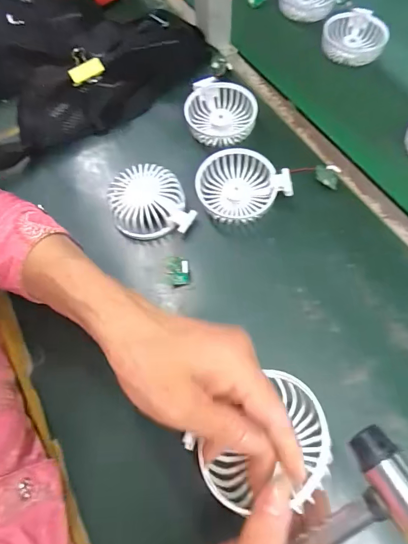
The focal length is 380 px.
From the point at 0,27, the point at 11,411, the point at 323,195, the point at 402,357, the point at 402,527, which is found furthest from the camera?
the point at 0,27

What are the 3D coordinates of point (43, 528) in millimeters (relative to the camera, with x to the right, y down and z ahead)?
(-115, 179, 303)

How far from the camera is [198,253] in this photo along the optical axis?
42.4 centimetres

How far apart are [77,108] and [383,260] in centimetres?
41.3

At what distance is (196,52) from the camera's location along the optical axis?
48.3 centimetres

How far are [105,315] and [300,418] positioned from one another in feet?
0.540

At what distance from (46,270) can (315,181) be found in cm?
29.7

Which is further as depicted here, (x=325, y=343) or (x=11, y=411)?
(x=325, y=343)

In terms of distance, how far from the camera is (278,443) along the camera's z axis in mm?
237

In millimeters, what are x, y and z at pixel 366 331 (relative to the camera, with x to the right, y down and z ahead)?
(159, 53, 380)

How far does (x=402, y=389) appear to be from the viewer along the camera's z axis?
35.9 cm

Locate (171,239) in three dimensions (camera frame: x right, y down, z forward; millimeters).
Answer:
(-37, -43, 429)

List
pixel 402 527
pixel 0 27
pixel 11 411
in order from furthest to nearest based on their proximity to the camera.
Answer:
pixel 0 27 > pixel 11 411 > pixel 402 527

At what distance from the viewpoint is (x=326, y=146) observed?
0.461m

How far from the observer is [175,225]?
1.383 feet

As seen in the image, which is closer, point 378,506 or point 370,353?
point 378,506

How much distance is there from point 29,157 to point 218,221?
0.266 m

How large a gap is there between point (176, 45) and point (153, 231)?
266 millimetres

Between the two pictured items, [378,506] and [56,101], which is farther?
[56,101]

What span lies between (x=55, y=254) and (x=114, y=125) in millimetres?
273

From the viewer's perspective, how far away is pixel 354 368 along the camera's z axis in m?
0.372

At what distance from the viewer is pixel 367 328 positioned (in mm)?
381

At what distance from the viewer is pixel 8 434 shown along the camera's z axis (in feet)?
0.991
